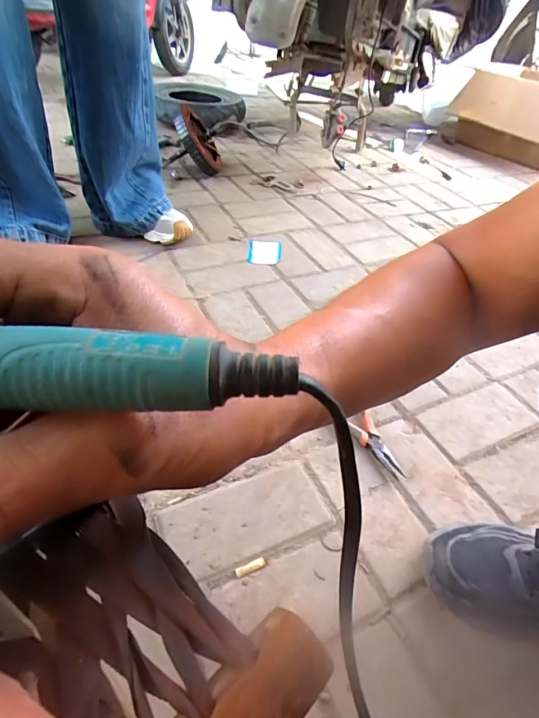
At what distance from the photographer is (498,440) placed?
1.978ft

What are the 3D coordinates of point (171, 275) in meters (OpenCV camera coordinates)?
(-0.207, -0.176, 0.857)

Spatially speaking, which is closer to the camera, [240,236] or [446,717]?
[446,717]

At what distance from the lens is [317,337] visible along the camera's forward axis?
0.181 m

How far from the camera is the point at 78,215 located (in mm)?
1027

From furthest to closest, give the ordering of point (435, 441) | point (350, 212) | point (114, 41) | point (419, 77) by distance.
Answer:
point (419, 77)
point (350, 212)
point (114, 41)
point (435, 441)

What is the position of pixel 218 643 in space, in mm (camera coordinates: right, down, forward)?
(-19, 105, 149)

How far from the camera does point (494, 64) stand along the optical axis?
179.7 centimetres

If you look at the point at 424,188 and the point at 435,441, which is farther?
the point at 424,188

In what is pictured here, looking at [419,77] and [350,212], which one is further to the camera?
[419,77]

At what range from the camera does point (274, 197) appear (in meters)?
1.198

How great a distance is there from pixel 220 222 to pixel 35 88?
0.473m

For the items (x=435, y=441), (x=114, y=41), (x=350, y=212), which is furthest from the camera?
(x=350, y=212)

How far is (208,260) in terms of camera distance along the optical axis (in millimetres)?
912

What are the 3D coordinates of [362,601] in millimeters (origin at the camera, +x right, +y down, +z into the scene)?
(100, 260, 434)

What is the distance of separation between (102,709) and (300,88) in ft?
6.311

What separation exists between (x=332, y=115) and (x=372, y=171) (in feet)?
0.930

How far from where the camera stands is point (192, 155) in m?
1.209

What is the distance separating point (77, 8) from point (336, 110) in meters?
0.806

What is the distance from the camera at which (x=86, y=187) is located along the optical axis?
86.3cm

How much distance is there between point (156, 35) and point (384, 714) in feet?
9.360

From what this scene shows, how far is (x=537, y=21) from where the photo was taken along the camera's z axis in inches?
64.39

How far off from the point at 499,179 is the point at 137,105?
4.177 ft
